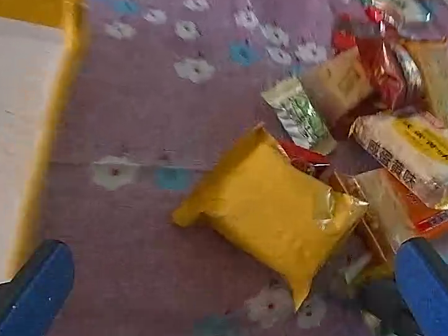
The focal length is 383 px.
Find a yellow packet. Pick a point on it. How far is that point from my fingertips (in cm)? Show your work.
Where the fingertips would meet: pixel (233, 229), depth ≈ 13.1 cm
Yellow packet: pixel (270, 214), depth ≈ 17.4 cm
Forward = object depth - fingertip depth = 17.4 - 13.1 = 4.3 cm
Right of the fingertips ≈ 1.7 cm
Down from the fingertips ≈ 0.4 cm
Straight-line distance = sqrt(forward^2 + right^2 + down^2) = sqrt(4.3^2 + 1.7^2 + 0.4^2) = 4.6 cm
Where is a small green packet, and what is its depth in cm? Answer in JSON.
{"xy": [299, 113], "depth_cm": 23.2}
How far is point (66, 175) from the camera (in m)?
0.183
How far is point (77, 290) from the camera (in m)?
0.151
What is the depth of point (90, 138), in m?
0.202
